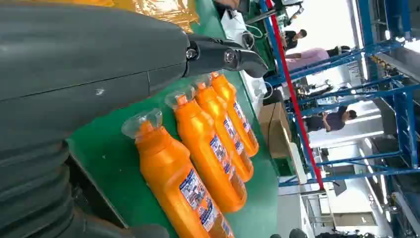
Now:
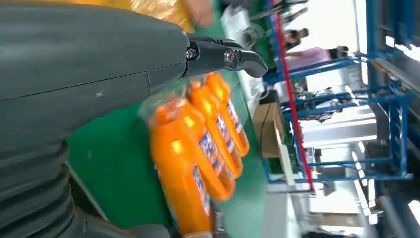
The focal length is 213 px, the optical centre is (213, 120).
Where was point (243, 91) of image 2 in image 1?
[247, 93]
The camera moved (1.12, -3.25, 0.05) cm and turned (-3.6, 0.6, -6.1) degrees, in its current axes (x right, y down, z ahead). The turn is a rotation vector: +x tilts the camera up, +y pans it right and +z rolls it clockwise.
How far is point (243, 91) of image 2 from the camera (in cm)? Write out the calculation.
In image 1: (247, 93)
Lens distortion: small
Without the rotation = (247, 93) rotated by (3.6, -0.6, 6.1) degrees = (248, 83)
Disparity in y = 83 - 91 = -8 px, too small to triangulate
Depth by eye: about 87.2 cm
